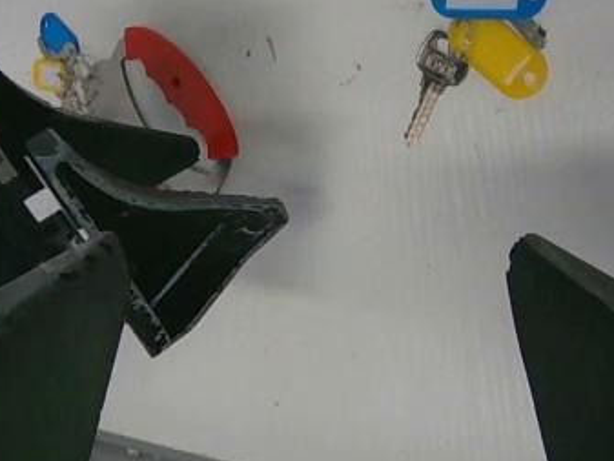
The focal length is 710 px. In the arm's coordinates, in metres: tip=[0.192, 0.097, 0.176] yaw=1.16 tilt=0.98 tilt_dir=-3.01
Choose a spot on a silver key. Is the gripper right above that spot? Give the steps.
Silver key: pixel (441, 68)
Where the gripper would land: (575, 179)
Error right in the image ≈ -0.060 m
Error up in the image ≈ 0.045 m
Image right, in the arm's axes = (cos(yaw), sin(yaw)) = (cos(1.16), sin(1.16)) = (0.399, 0.917)
Image up, in the arm's axes = (-sin(yaw), cos(yaw)) = (-0.917, 0.399)
Move = error right * image right + error up * image up = -0.060 * (0.399, 0.917) + 0.045 * (-0.917, 0.399) = (-0.065, -0.037) m
Goal = tip + move = (0.192, 0.097) + (-0.065, -0.037) = (0.127, 0.060) m
Length of the move = sqrt((-0.065)^2 + (-0.037)^2) = 0.075 m
Lined up (within 0.02 m)? 0.075 >= 0.02, so no
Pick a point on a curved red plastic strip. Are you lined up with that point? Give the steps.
Curved red plastic strip: pixel (170, 68)
Where the gripper would land: (575, 179)
Error right in the image ≈ -0.237 m
Error up in the image ≈ 0.050 m
Image right, in the arm's axes = (cos(yaw), sin(yaw)) = (cos(1.16), sin(1.16)) = (0.399, 0.917)
Image up, in the arm's axes = (-sin(yaw), cos(yaw)) = (-0.917, 0.399)
Move = error right * image right + error up * image up = -0.237 * (0.399, 0.917) + 0.050 * (-0.917, 0.399) = (-0.140, -0.197) m
Goal = tip + move = (0.192, 0.097) + (-0.140, -0.197) = (0.052, -0.100) m
Length of the move = sqrt((-0.140)^2 + (-0.197)^2) = 0.242 m
Lined up (within 0.02 m)? 0.242 >= 0.02, so no
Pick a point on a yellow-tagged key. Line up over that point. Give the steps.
Yellow-tagged key: pixel (491, 44)
Where the gripper would land: (575, 179)
Error right in the image ≈ -0.036 m
Error up in the image ≈ 0.054 m
Image right, in the arm's axes = (cos(yaw), sin(yaw)) = (cos(1.16), sin(1.16)) = (0.399, 0.917)
Image up, in the arm's axes = (-sin(yaw), cos(yaw)) = (-0.917, 0.399)
Move = error right * image right + error up * image up = -0.036 * (0.399, 0.917) + 0.054 * (-0.917, 0.399) = (-0.064, -0.011) m
Goal = tip + move = (0.192, 0.097) + (-0.064, -0.011) = (0.128, 0.086) m
Length of the move = sqrt((-0.064)^2 + (-0.011)^2) = 0.065 m
Lined up to begin with (within 0.02 m)? 0.065 >= 0.02, so no
